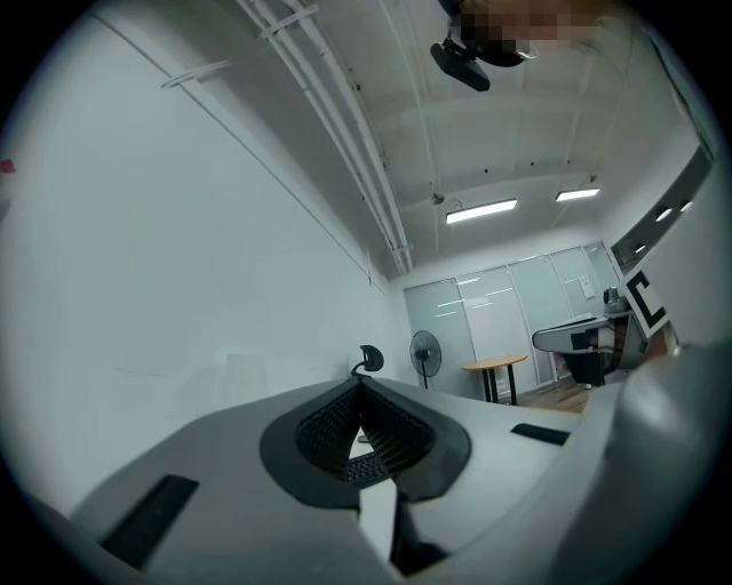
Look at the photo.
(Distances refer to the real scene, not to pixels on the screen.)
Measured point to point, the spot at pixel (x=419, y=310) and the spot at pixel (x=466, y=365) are 137.0 centimetres apart.
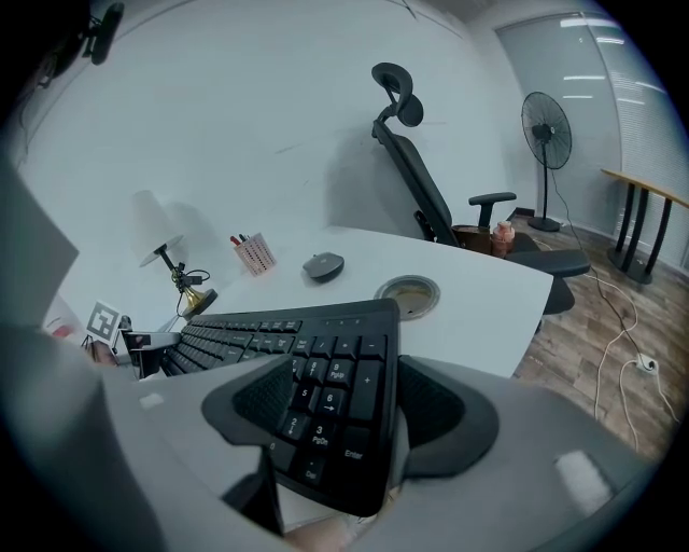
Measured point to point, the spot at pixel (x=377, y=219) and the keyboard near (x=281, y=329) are 64.3 centimetres apart.
